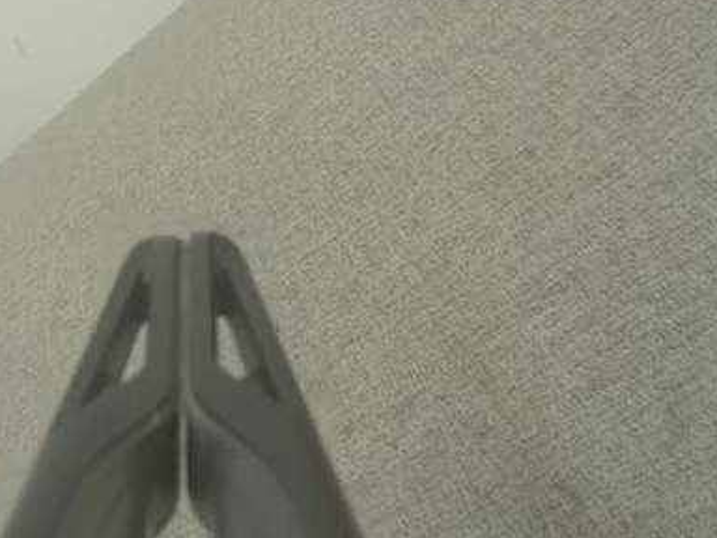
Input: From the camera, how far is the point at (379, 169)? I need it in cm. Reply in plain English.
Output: The distance from the camera to the point at (379, 169) is 26.5 cm.
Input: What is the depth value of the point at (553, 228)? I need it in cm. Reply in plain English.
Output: From the lens, the point at (553, 228) is about 22.1 cm away.
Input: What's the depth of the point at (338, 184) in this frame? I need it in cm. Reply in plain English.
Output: The camera is separated from the point at (338, 184) by 27.0 cm.
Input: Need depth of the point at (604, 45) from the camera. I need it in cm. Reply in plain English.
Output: The depth of the point at (604, 45) is 24.7 cm.
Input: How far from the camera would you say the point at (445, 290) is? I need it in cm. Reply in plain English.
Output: The camera's distance to the point at (445, 290) comes out to 22.7 cm.
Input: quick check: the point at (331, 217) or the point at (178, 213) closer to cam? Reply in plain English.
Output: The nearer to the camera, of the point at (331, 217) and the point at (178, 213), is the point at (331, 217).
